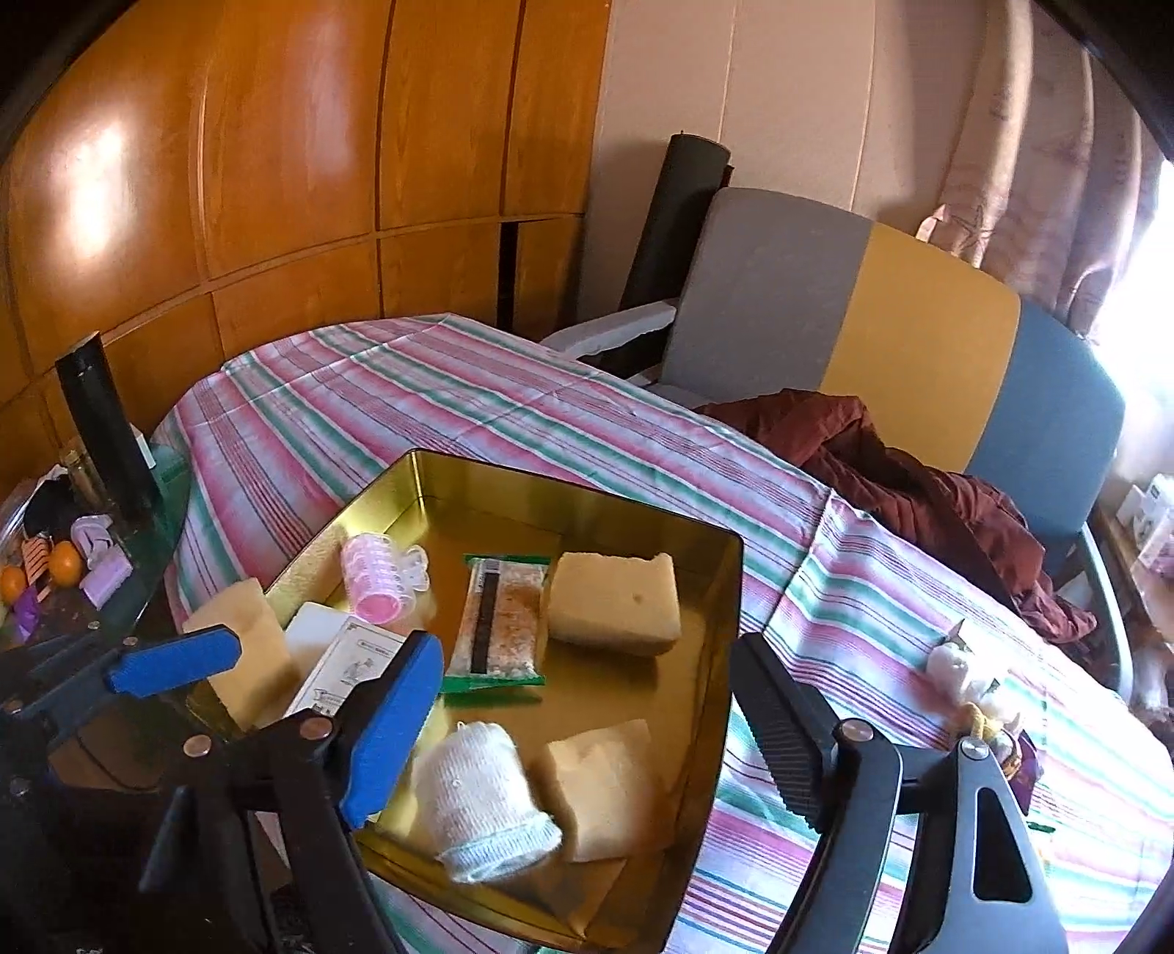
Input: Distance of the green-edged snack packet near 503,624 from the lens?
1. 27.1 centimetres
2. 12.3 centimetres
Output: 1
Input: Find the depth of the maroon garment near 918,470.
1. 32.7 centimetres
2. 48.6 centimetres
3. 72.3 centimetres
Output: 2
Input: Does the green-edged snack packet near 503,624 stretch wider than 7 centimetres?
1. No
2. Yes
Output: 1
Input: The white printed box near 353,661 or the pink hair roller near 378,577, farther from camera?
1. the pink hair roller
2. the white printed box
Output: 1
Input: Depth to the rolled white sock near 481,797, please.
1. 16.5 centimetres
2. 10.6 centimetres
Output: 1
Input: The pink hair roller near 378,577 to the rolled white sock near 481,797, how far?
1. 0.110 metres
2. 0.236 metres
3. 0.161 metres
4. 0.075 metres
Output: 3
